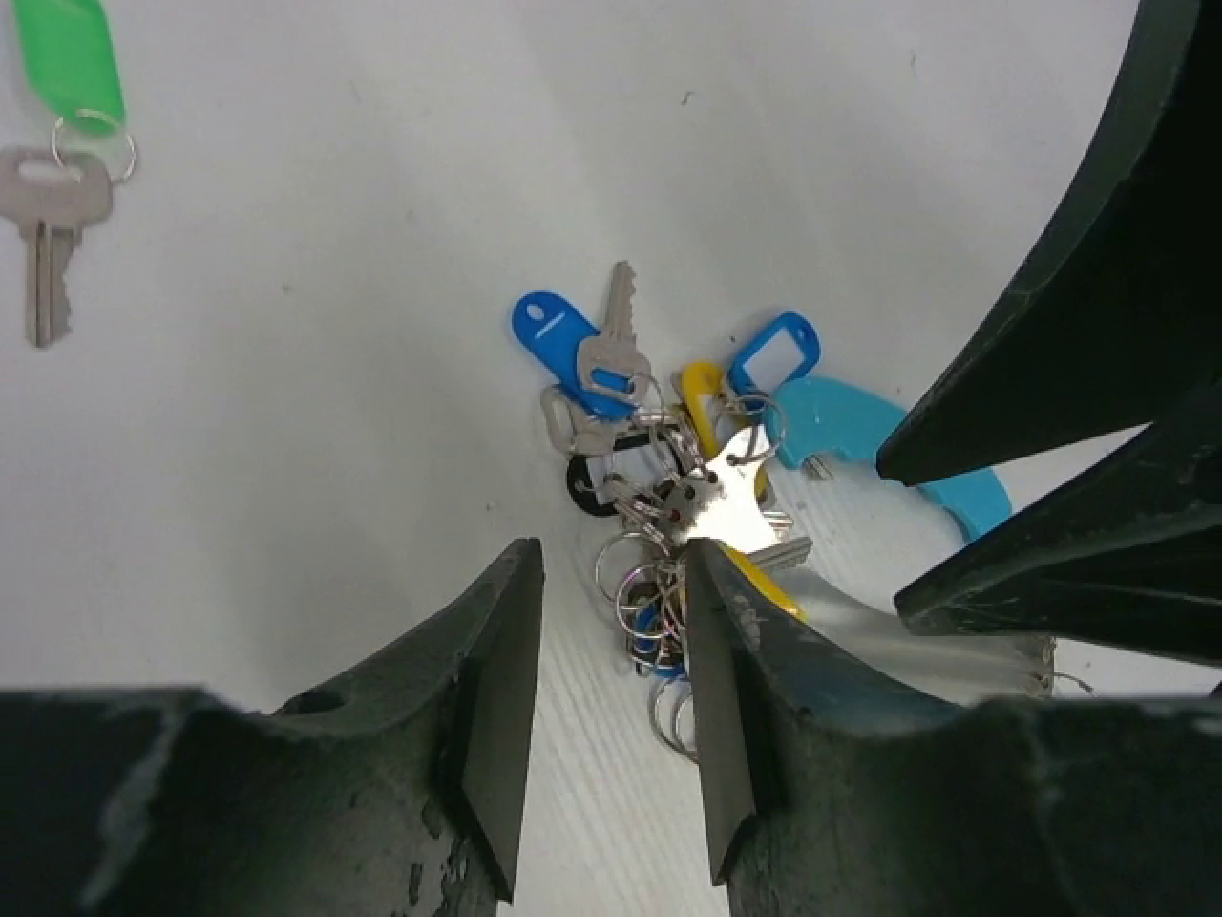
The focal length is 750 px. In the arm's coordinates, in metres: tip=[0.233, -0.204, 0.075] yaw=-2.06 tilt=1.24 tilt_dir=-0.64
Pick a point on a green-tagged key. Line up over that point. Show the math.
Green-tagged key: pixel (65, 33)
Going straight down, the gripper lands at: (523, 597)
Error right in the image ≈ -0.127 m
Error up in the image ≈ 0.131 m
Image right, in the arm's axes = (cos(yaw), sin(yaw)) = (cos(-2.06), sin(-2.06)) = (-0.470, -0.883)
Image up, in the arm's axes = (-sin(yaw), cos(yaw)) = (0.883, -0.470)
Move = error right · image right + error up · image up = -0.127 · (-0.470, -0.883) + 0.131 · (0.883, -0.470) = (0.175, 0.051) m
Goal = tip + move = (0.233, -0.204) + (0.175, 0.051) = (0.408, -0.153) m
Distance to move = √(0.175² + 0.051²) = 0.182 m
Lined up before moving (within 0.02 m)? 0.182 ≥ 0.02, so no
